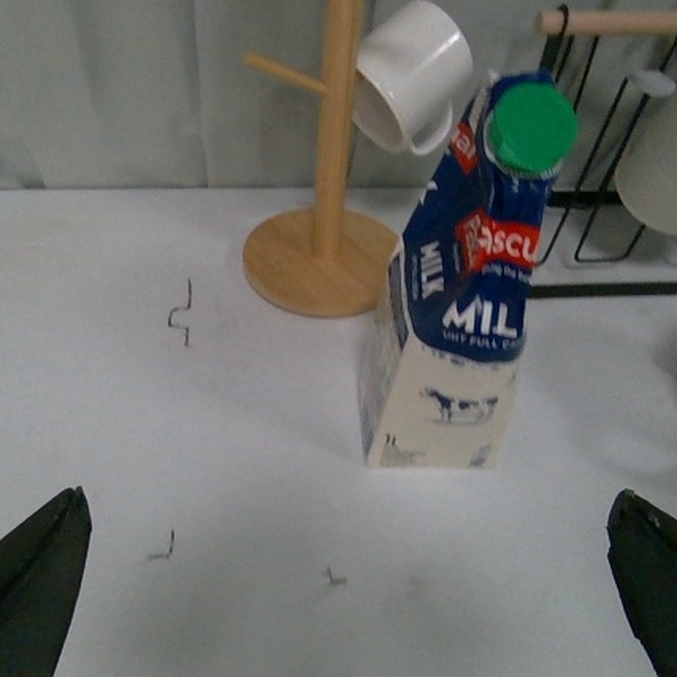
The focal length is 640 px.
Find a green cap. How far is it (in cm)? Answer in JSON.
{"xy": [535, 126], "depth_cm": 21.9}
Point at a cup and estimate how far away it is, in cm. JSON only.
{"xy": [414, 59], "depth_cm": 37.9}
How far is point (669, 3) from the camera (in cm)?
44.3
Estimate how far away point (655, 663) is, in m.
0.089
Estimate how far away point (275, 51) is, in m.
0.445
